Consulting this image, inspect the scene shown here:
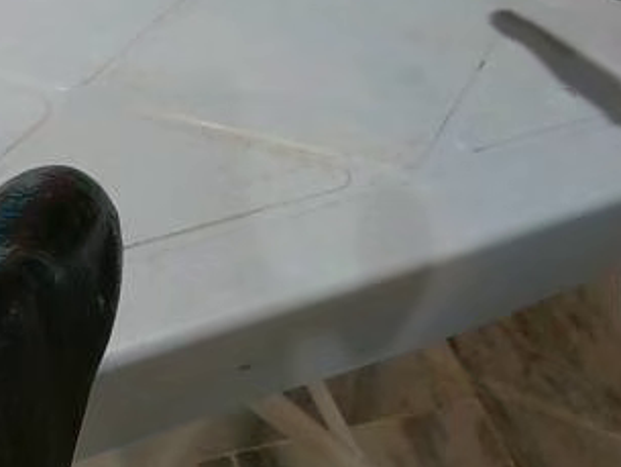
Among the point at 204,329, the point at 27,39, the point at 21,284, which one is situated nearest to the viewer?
the point at 21,284

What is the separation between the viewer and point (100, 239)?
0.096m

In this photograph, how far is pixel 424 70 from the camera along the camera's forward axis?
0.279m

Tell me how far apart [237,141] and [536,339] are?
878 millimetres

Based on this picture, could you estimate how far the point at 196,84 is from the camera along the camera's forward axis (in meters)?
0.268

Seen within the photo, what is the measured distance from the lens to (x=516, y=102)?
0.270m

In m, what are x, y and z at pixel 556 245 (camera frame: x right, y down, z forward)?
(0.071, 0.004, 0.237)

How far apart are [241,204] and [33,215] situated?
14.6cm

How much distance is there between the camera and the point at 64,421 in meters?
0.085

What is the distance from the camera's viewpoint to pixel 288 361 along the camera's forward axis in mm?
218

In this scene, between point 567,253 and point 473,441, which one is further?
point 473,441

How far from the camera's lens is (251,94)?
0.266m

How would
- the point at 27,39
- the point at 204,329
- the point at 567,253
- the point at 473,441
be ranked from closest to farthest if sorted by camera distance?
the point at 204,329
the point at 567,253
the point at 27,39
the point at 473,441

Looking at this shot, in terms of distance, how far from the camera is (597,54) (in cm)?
29.0

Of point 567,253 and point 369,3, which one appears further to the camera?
point 369,3

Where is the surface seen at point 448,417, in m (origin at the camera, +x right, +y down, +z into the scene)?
(0.163, 0.216, 0.978)

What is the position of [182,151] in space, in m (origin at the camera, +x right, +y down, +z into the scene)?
(-0.038, -0.024, 0.247)

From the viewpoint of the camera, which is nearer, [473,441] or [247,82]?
[247,82]

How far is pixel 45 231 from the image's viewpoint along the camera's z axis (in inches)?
3.36

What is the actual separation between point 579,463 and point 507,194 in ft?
2.641

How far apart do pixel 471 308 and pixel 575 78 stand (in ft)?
0.320

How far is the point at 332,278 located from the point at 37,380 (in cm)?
14.4

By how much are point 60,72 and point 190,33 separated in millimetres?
47
